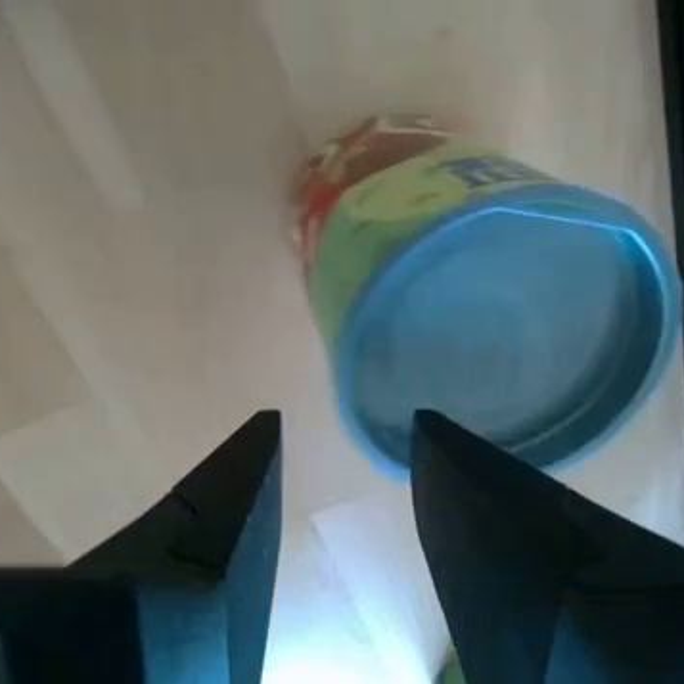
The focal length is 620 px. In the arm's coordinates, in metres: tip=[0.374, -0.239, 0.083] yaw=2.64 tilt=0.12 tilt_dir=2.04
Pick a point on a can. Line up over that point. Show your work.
Can: at (489, 328)
Going straight down, the gripper lands at: (324, 408)
Error right in the image: about 0.034 m
Error up in the image: about 0.013 m
Image right, in the arm's axes = (cos(yaw), sin(yaw)) = (cos(2.64), sin(2.64)) = (-0.877, 0.481)
Image up, in the arm's axes = (-sin(yaw), cos(yaw)) = (-0.481, -0.877)
Move = error right * image right + error up * image up = 0.034 * (-0.877, 0.481) + 0.013 * (-0.481, -0.877) = (-0.036, 0.005) m
Target = tip + move = (0.374, -0.239) + (-0.036, 0.005) = (0.338, -0.234) m
Length of the move = sqrt((-0.036)^2 + 0.005^2) = 0.036 m
Lined up to begin with (within 0.02 m)? 0.036 >= 0.02, so no
